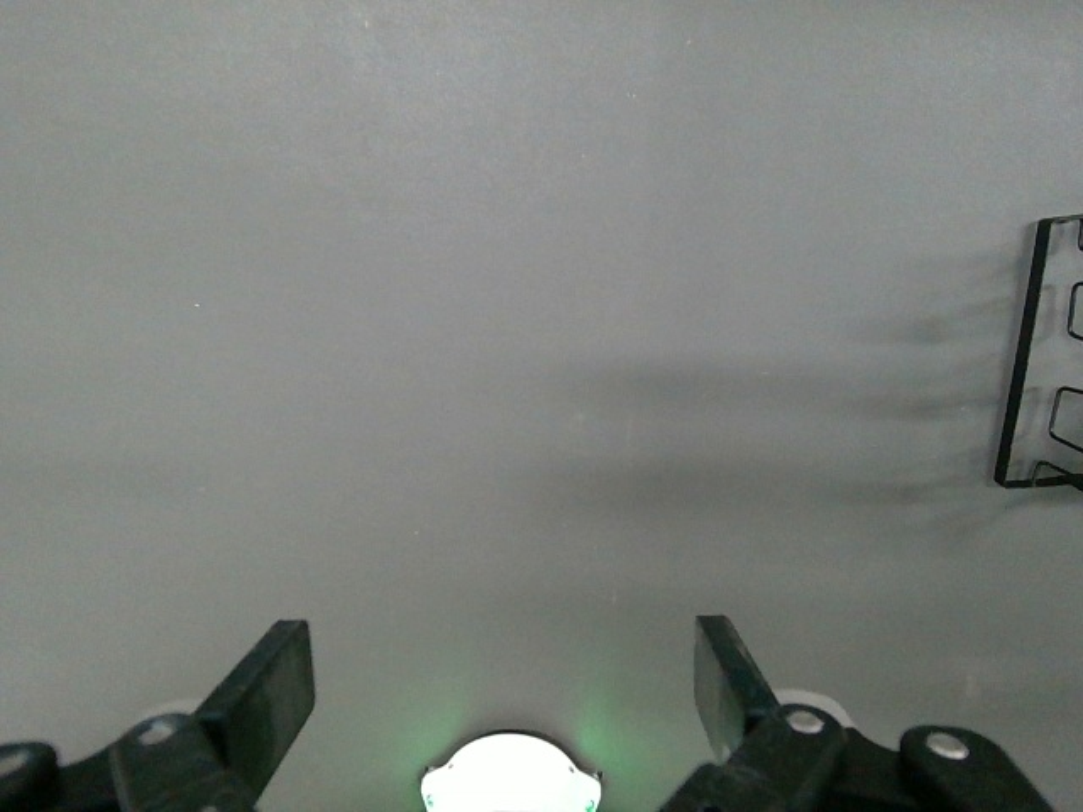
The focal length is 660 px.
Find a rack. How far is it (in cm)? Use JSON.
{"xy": [1041, 356], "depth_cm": 53.4}
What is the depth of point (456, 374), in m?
0.54
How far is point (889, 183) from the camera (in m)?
0.49
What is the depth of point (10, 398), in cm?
55.3
